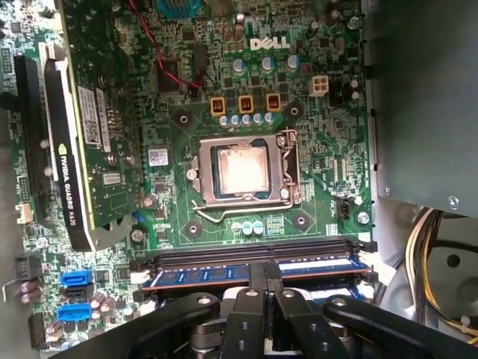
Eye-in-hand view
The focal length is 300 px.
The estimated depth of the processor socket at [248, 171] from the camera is 19.8 cm.
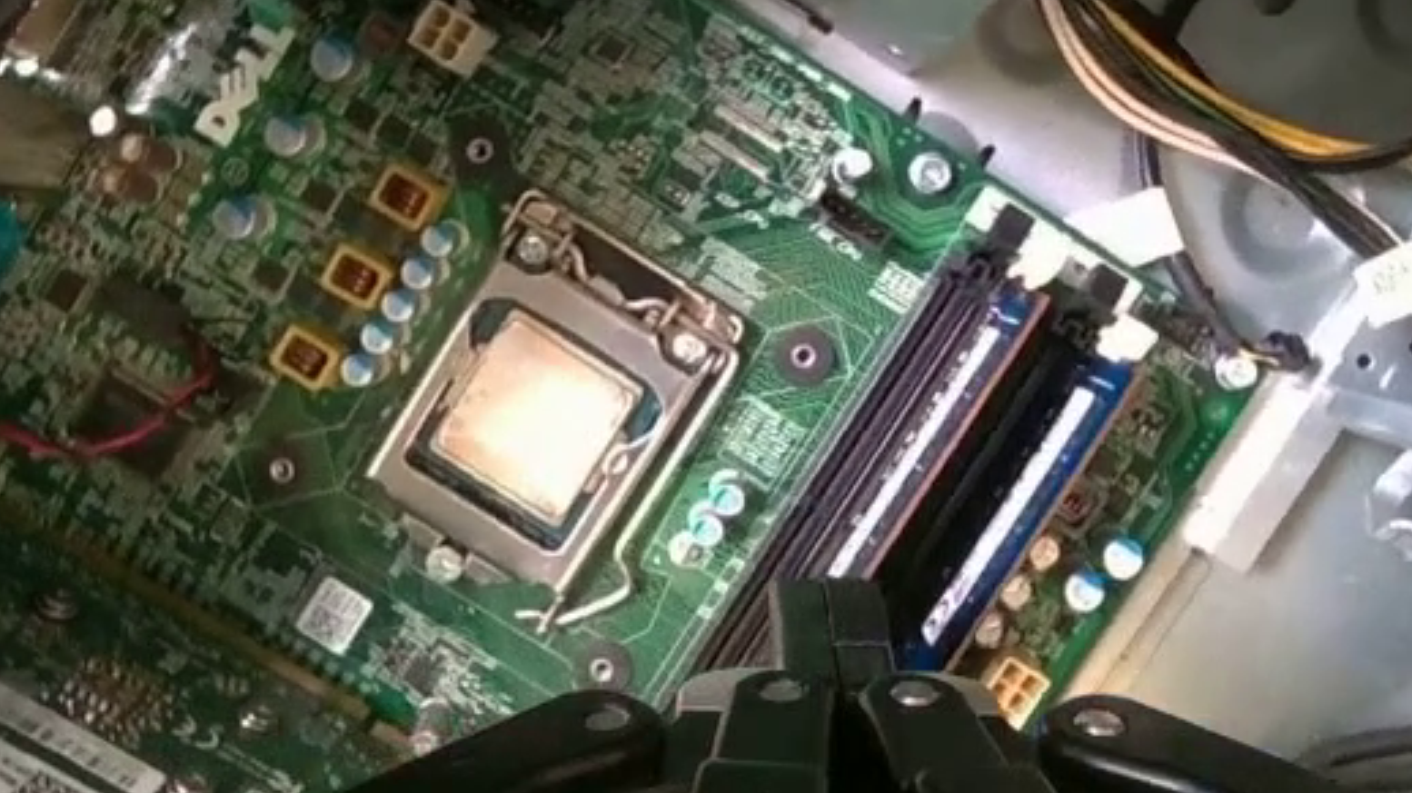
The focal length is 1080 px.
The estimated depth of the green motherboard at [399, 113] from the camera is 21.0 cm.
